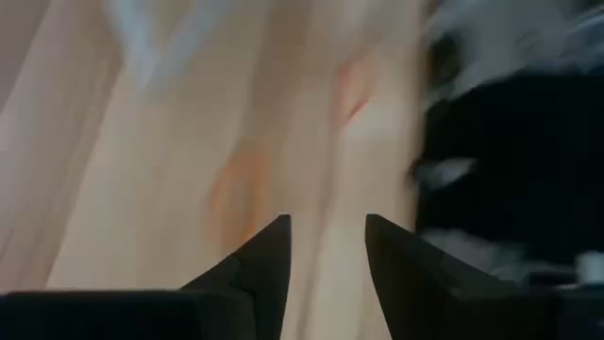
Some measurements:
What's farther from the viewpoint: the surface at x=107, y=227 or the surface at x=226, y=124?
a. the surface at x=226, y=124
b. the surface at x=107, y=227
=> a
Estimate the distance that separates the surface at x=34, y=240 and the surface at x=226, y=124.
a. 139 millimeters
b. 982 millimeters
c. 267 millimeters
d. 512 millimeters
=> a
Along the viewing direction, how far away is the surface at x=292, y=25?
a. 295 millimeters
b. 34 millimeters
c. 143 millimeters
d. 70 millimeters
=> a
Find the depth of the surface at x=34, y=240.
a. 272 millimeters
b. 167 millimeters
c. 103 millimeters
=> b
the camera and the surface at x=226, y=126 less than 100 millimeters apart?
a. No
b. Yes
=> a
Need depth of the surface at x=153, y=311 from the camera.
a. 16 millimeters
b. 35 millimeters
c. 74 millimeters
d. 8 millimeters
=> b
